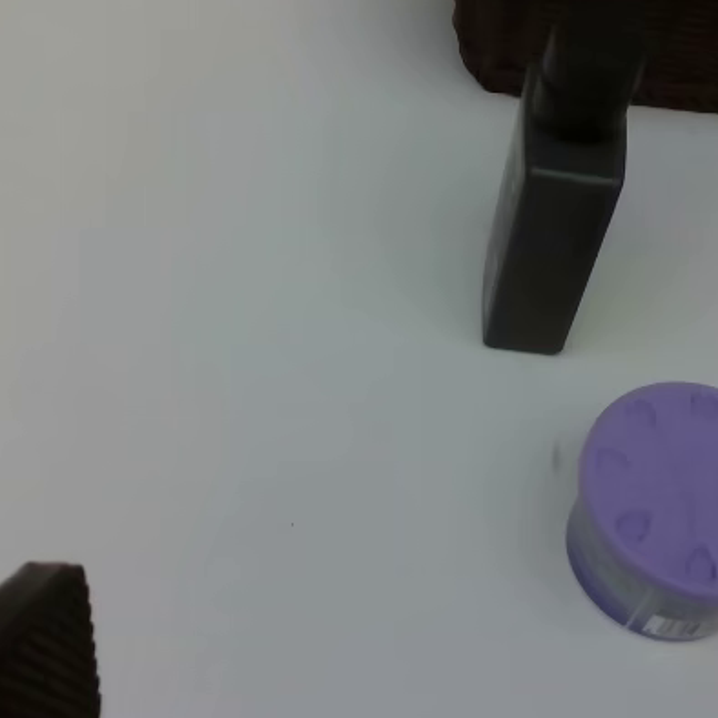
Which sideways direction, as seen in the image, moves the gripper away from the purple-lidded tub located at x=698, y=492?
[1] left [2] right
1

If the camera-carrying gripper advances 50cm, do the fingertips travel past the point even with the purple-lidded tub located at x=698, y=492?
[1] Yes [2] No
1

